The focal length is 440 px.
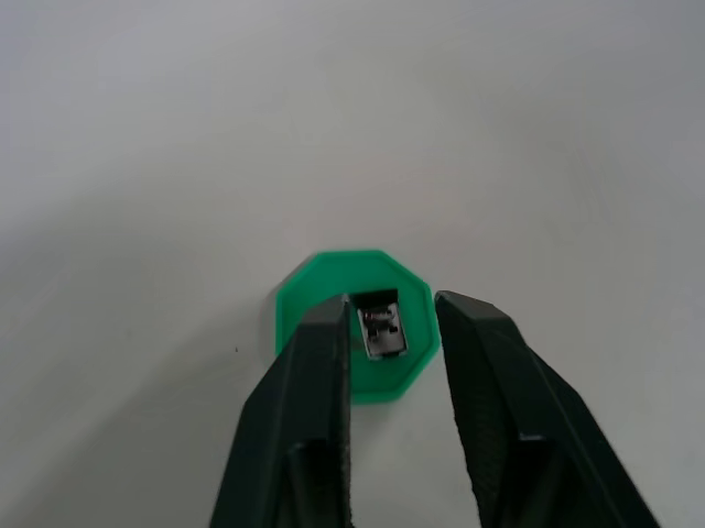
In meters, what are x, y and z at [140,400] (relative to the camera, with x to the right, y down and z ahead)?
(-0.056, 0.036, 0.113)

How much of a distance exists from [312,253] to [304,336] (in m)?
0.061

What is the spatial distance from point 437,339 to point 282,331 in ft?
0.141

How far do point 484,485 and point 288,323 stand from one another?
0.223 feet

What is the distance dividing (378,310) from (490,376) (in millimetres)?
56

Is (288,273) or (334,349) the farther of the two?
(288,273)

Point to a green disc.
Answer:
(355,331)

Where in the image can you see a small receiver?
(380, 326)

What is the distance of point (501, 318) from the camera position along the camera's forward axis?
0.257 ft

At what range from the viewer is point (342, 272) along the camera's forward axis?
129 mm

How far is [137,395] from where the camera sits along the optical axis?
11.4 cm

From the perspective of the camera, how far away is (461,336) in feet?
0.268

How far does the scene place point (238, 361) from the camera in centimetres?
11.7

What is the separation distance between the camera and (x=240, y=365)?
0.117 meters

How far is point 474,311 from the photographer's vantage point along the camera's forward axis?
8.2 cm

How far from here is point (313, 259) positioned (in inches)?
5.21

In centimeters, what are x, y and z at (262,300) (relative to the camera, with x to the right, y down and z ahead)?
(-2.6, 1.1, 12.6)
